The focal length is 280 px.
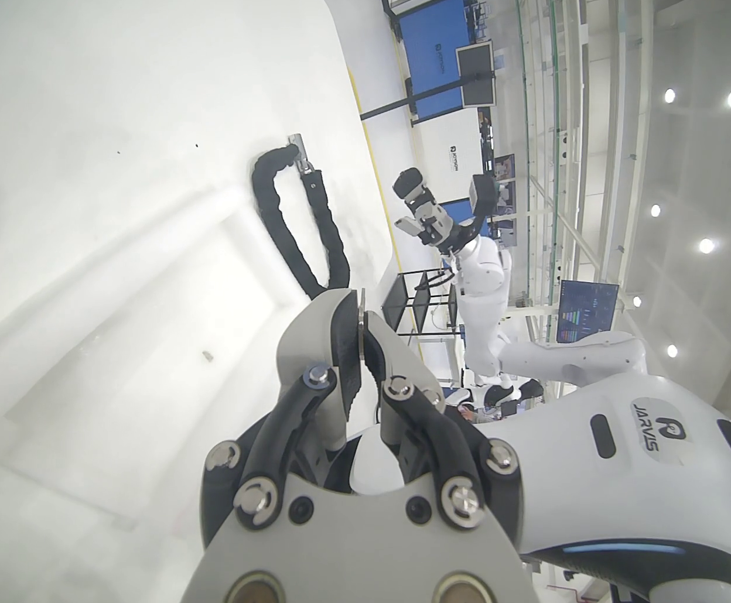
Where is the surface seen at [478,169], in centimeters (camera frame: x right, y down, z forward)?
(160.4, -186.9, 399.1)

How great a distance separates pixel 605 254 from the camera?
13.833 feet

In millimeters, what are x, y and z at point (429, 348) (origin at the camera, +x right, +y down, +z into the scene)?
(934, 679, 4081)

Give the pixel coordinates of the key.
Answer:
[361,300]

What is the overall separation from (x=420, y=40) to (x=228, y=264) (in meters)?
4.677

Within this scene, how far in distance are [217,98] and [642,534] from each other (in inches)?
26.58

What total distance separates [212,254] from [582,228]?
19.217 feet

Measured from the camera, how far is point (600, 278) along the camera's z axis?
4.315 metres

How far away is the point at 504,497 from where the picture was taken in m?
0.062

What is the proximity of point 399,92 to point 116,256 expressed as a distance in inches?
180.40

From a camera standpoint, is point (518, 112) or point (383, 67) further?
point (518, 112)

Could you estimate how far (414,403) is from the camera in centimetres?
8.2

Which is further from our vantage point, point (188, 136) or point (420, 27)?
point (420, 27)

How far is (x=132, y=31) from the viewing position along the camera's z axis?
21.4 centimetres

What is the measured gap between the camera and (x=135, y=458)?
184 millimetres

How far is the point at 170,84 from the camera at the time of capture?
9.75 inches

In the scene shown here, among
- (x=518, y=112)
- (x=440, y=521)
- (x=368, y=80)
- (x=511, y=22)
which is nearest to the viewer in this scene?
(x=440, y=521)

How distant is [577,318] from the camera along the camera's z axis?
3.449 m
